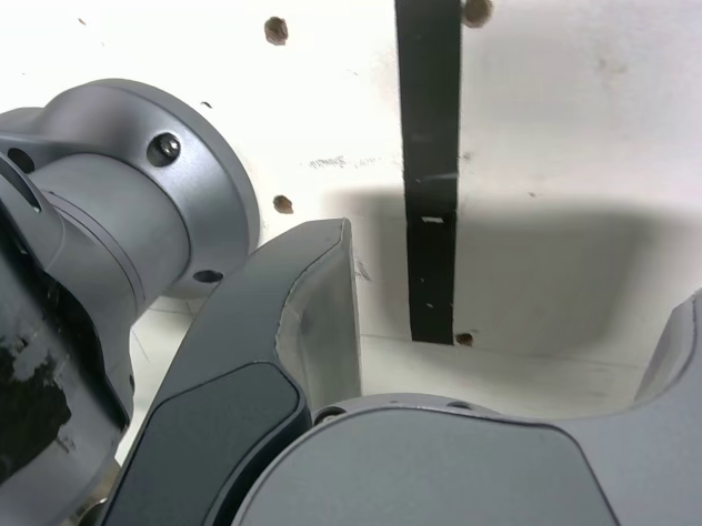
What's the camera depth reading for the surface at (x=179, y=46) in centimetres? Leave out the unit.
15
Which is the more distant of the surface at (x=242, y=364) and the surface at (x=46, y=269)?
surface at (x=46, y=269)
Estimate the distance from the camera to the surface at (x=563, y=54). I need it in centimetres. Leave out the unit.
13
